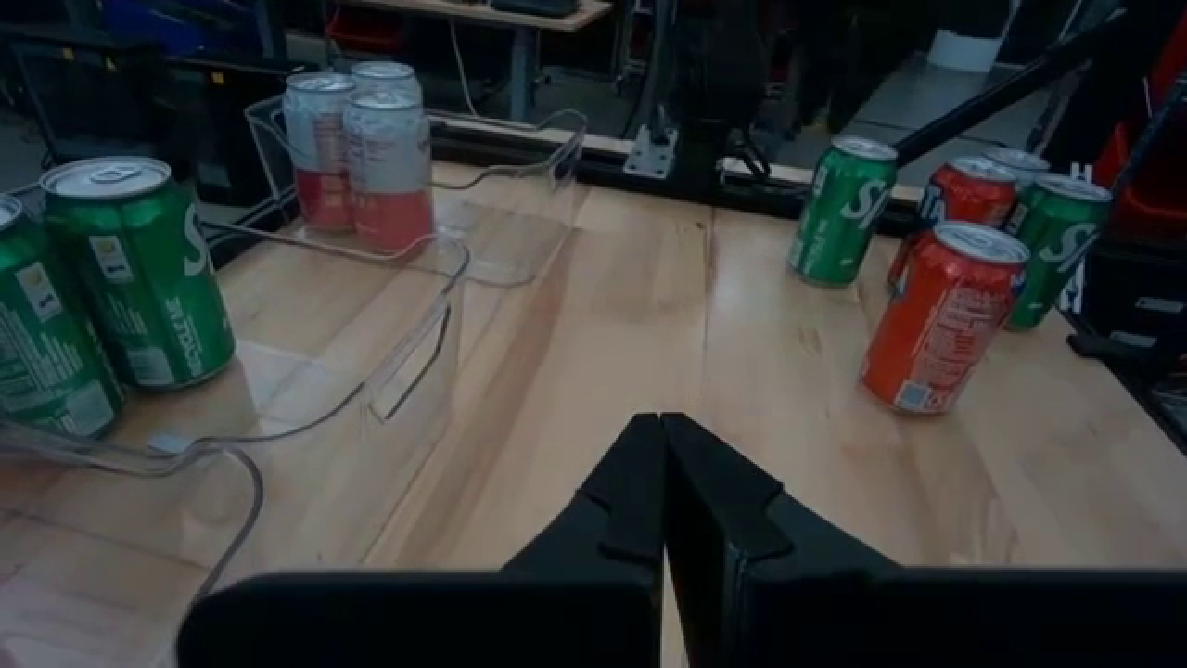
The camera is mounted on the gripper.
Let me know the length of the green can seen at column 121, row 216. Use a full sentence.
The span of the green can seen at column 121, row 216 along its longest direction is 13 centimetres.
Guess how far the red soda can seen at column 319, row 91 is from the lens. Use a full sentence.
The camera's distance to the red soda can seen at column 319, row 91 comes out to 48 centimetres.
